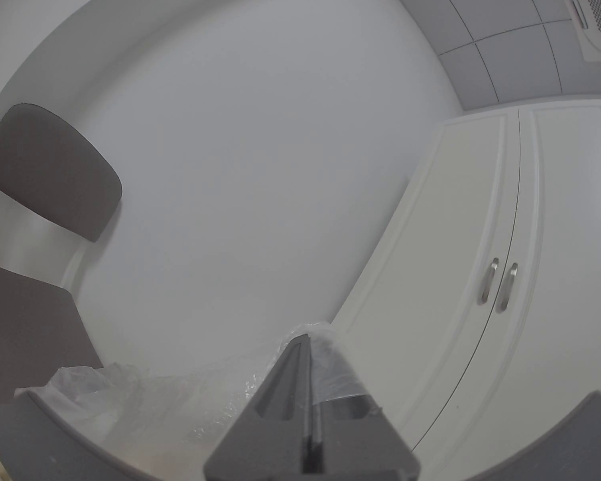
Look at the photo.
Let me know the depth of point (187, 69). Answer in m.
0.488 meters
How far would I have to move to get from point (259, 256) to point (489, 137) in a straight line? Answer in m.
0.944 meters
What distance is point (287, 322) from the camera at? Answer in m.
0.805 meters
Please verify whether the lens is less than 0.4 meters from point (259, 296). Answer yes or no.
no
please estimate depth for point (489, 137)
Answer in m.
0.519 meters
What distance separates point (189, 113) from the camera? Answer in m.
0.526 meters
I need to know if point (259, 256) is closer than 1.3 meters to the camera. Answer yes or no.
yes
